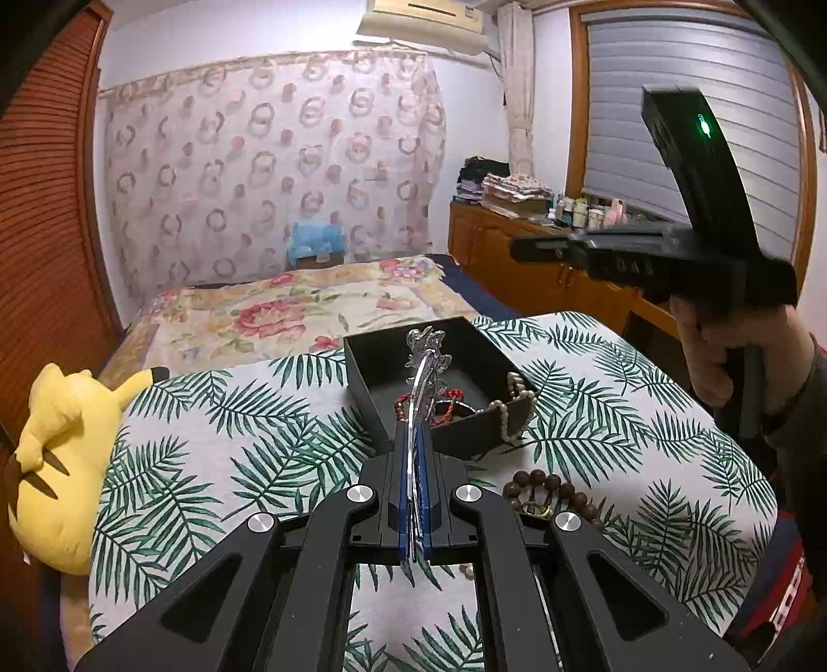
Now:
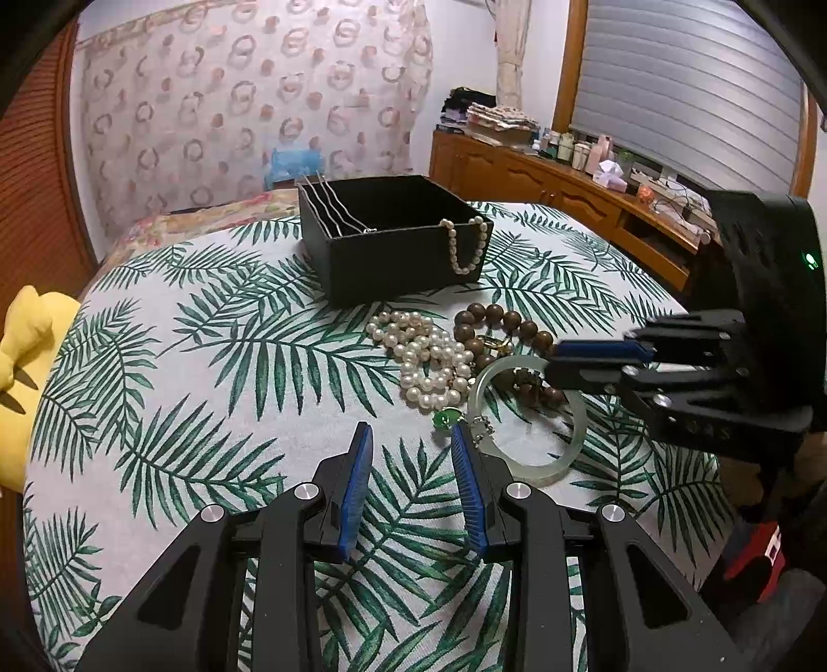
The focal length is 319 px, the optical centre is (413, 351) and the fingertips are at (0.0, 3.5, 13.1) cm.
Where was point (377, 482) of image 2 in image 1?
[443, 638]
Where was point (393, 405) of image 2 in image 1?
[454, 577]
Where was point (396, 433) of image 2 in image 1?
[458, 601]
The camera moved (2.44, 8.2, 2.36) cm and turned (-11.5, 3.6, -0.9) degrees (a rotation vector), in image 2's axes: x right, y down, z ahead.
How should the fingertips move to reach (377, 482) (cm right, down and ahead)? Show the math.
Match in image 1: (443, 638)
Lens distortion: too large to triangulate
Depth by eye ≈ 14.0 cm
Right of the camera ≈ -1.7 cm
Down from the camera ≈ 6.1 cm
From the fingertips = (right, down, depth) − fingertips = (-1.7, 6.1, 14.0) − (0.0, 3.5, 13.1) = (-1.7, 2.6, 0.9) cm
Between the fingers? no
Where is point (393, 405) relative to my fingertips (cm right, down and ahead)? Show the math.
Match in image 1: (454, 577)
Lens distortion: too large to triangulate
Depth by eye ≈ 17.1 cm
Right of the camera = (x − centre x) × depth ÷ focal length = (393 − 413) × 17.1 ÷ 319 = -1.1 cm
Down from the camera = (y − centre y) × depth ÷ focal length = (405 − 351) × 17.1 ÷ 319 = 2.9 cm
From the fingertips = (right, down, depth) − fingertips = (-1.1, 2.9, 17.1) − (0.0, 3.5, 13.1) = (-1.1, -0.6, 4.0) cm
Between the fingers? no
